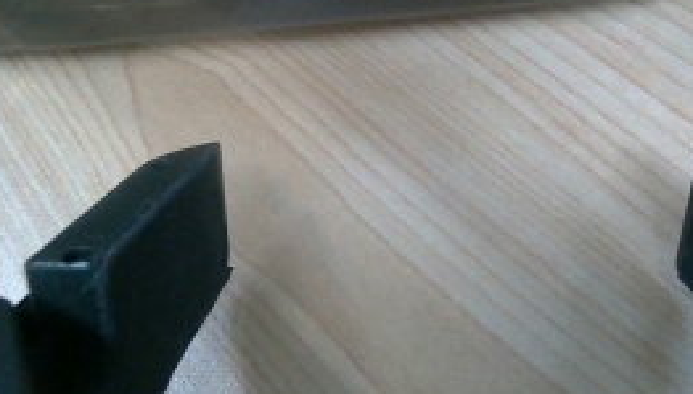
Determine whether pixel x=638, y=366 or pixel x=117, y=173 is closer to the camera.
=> Pixel x=638, y=366
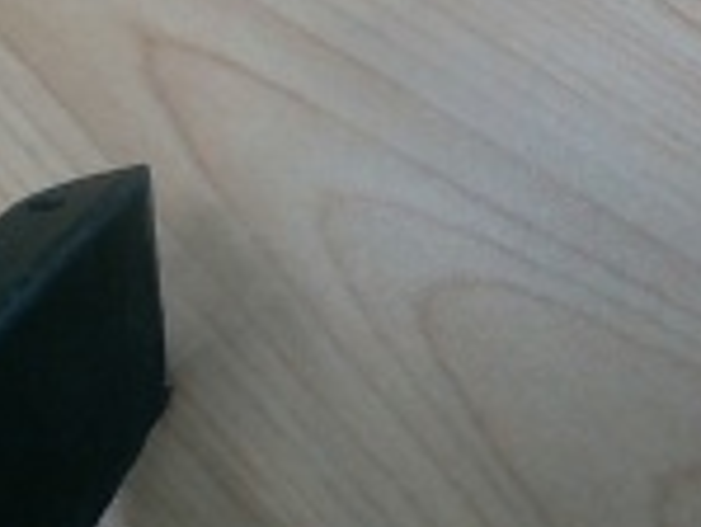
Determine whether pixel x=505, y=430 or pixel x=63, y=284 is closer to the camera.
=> Pixel x=63, y=284
